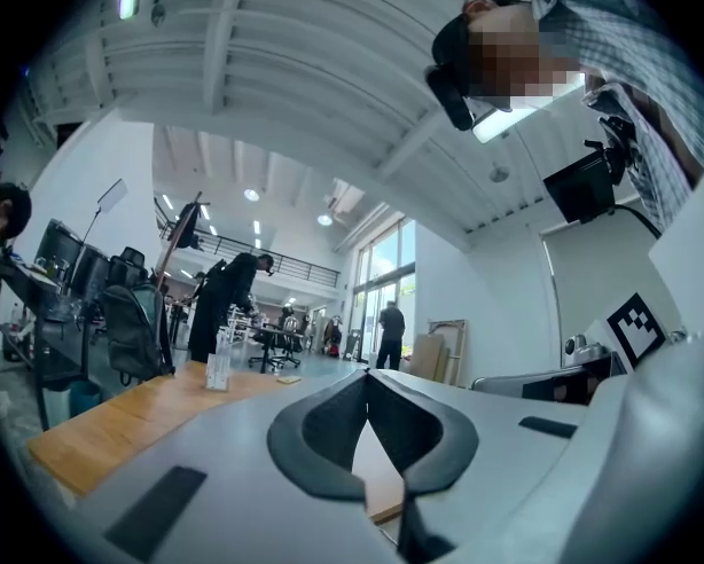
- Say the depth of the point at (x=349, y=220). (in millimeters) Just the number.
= 5777
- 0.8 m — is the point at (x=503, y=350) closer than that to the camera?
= No
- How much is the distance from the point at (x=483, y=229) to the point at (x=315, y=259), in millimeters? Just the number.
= 5084
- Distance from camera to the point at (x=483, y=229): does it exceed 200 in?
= No
